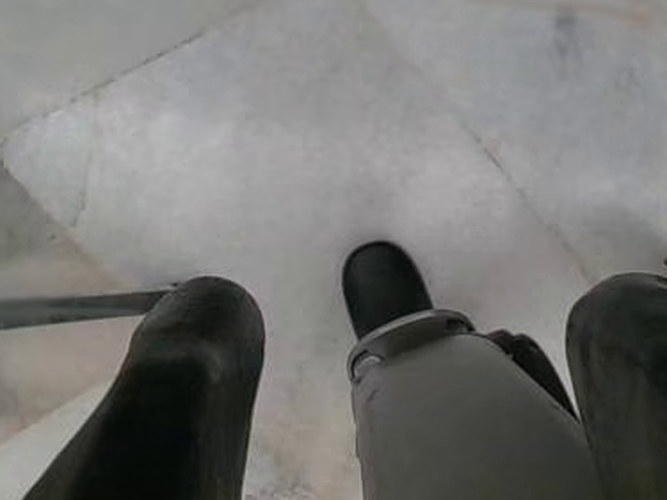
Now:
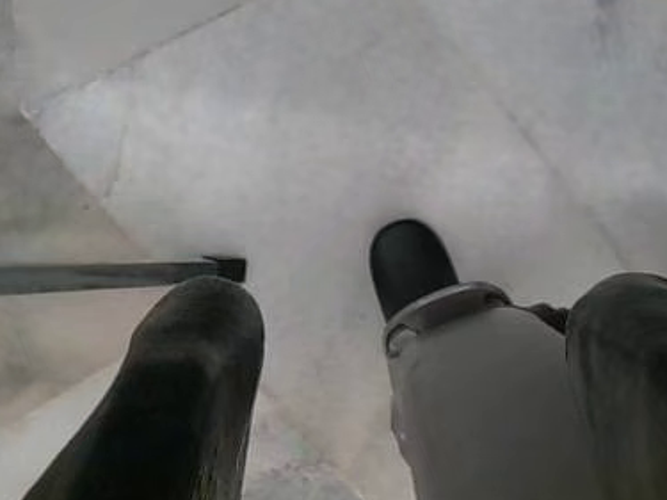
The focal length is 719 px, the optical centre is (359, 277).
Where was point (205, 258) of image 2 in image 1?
[174, 286]
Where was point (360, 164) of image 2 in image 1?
[327, 188]
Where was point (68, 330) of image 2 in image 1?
[36, 361]
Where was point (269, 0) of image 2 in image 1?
[232, 28]
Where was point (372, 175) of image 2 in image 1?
[340, 198]
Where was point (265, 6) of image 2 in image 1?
[229, 33]
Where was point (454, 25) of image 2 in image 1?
[417, 49]
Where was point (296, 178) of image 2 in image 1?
[263, 204]
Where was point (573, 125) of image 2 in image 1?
[537, 145]
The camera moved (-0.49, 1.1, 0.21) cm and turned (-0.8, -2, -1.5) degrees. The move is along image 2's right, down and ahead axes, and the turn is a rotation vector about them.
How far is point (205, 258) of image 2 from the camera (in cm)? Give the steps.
In image 1: (174, 286)
Lens distortion: small
Without the rotation = (174, 286) rotated by (0.8, 2, 1.5) degrees = (200, 271)
Disparity in y = 271 - 258 = 13 px
Pixels from centre = 271 - 277 = -6 px
Depth = (focal length * move down - pixels from centre * move ahead) / disparity = (719 * 1.1 - (-6) * 0.21) / 13 = (790.9 - (-1.26)) / 13 = 792.16 / 13 = 60.9 cm
